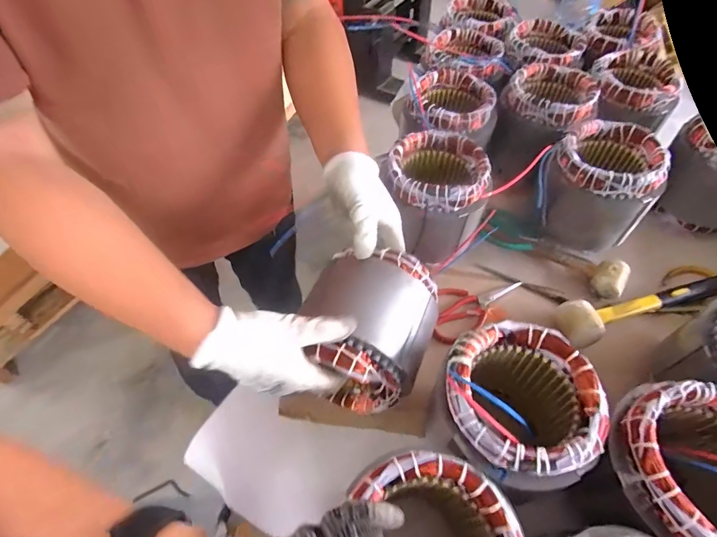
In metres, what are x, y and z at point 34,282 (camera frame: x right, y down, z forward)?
(-1.025, 0.044, 1.281)

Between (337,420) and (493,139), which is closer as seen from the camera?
(337,420)

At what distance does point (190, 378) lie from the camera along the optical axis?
3.535 feet

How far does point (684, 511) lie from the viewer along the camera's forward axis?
313 millimetres

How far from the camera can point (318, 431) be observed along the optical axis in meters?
0.503

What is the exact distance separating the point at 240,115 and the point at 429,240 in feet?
1.031

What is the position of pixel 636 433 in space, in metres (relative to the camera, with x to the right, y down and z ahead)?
(0.244, 0.144, 0.355)

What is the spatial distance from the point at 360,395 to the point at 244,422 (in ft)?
0.479

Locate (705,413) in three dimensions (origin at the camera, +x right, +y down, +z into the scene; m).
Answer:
(0.327, 0.137, 0.381)

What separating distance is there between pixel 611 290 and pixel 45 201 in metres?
0.679

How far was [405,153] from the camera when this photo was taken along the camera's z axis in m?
0.601

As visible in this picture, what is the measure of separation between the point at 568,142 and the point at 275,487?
0.596 metres

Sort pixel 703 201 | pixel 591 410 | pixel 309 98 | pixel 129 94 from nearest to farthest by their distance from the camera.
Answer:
pixel 591 410, pixel 129 94, pixel 309 98, pixel 703 201

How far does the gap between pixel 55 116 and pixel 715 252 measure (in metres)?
0.940

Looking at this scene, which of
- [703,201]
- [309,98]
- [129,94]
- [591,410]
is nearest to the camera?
[591,410]

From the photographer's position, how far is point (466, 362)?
0.384 m

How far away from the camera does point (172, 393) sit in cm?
135.7

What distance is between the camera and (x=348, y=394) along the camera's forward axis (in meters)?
0.507

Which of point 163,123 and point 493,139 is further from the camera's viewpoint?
point 493,139

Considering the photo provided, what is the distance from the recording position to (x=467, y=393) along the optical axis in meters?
0.369

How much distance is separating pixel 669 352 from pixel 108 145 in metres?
0.730

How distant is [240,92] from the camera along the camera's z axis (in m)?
0.527

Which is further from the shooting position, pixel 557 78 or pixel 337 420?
pixel 557 78
